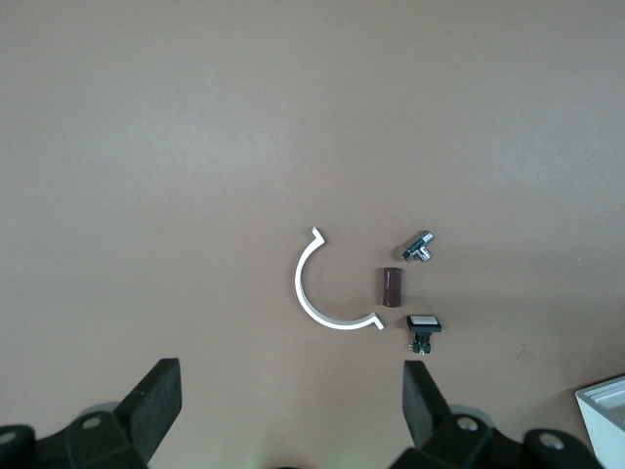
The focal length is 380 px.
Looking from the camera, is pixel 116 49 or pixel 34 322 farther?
pixel 34 322

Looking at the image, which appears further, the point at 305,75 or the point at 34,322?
the point at 34,322

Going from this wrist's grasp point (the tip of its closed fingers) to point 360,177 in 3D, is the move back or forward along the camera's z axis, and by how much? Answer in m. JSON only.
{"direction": "forward", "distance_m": 0.449}

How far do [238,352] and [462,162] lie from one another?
492 millimetres

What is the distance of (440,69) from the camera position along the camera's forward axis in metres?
0.585

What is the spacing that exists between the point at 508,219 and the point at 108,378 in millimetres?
747

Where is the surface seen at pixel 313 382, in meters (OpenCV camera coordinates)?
(-0.003, 0.252, 0.663)

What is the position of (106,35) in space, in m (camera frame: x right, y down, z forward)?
(-0.334, -0.325, 0.600)

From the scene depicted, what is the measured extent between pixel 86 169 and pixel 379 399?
2.089ft

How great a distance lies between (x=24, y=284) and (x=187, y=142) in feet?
1.279

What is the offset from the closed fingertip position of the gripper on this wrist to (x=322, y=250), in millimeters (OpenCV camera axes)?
(22, -42, 467)

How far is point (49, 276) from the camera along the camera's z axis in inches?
25.91

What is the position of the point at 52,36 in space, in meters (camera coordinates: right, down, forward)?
(-0.423, -0.324, 0.603)

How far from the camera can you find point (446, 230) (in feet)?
2.027

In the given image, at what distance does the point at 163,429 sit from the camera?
0.133 meters

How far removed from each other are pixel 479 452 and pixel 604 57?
703 mm

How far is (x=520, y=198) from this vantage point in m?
0.606

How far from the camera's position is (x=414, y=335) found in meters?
0.642

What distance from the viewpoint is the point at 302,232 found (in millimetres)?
629

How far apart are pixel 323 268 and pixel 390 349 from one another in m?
0.182

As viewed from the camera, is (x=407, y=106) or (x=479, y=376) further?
(x=479, y=376)

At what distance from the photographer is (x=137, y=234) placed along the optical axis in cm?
64.1

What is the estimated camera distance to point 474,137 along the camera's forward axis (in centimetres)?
59.7

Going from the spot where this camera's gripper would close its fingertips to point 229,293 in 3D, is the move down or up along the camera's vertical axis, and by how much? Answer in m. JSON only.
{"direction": "down", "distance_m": 0.032}

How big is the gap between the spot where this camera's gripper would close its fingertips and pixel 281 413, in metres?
0.570
